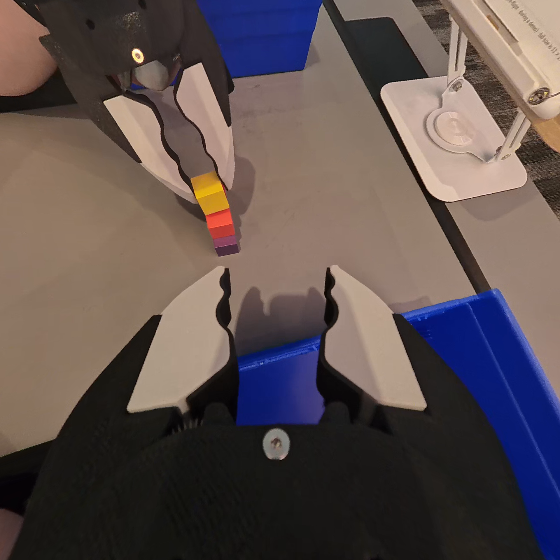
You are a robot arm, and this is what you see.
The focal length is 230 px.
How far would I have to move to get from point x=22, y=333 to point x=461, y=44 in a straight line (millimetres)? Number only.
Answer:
626
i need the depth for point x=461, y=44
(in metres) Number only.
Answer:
0.31
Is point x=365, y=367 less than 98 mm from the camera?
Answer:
yep
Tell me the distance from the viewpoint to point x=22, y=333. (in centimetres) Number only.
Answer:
24
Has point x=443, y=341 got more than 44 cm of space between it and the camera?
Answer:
nope
